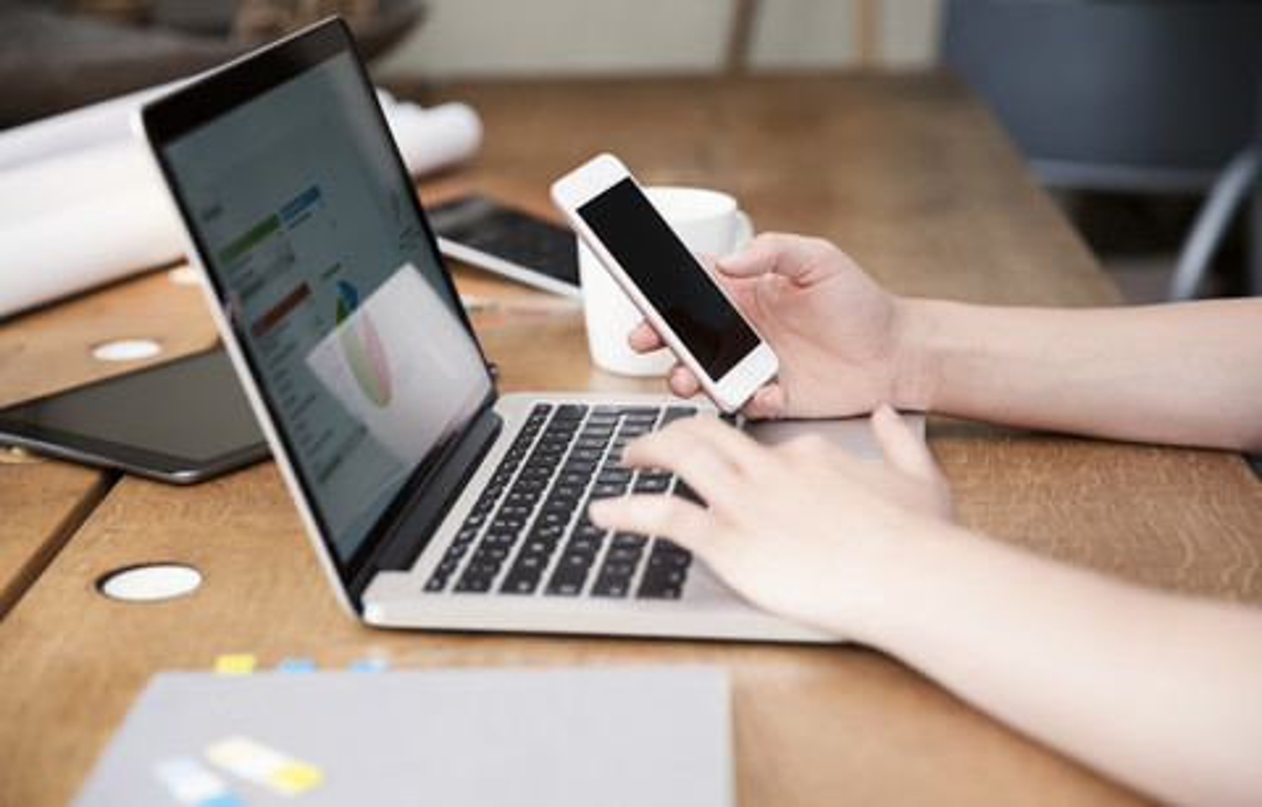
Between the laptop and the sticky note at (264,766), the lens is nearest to the sticky note.
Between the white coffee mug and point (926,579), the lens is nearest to point (926,579).
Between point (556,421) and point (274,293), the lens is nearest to point (274,293).
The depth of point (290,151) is 1.04 m.
